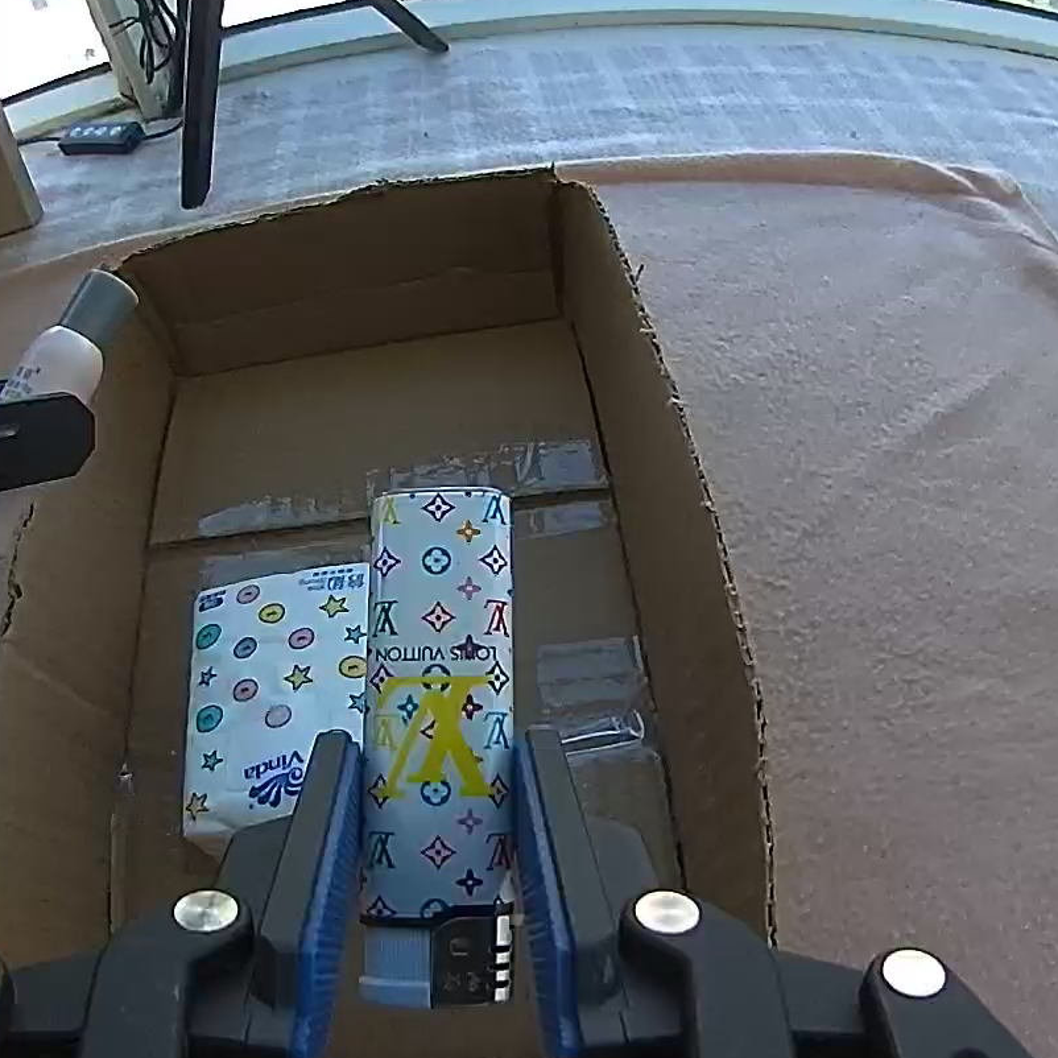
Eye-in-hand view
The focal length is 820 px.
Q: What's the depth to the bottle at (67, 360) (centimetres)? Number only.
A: 16.9
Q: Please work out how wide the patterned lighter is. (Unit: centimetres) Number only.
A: 2.1
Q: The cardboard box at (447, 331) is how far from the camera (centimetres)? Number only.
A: 29.2
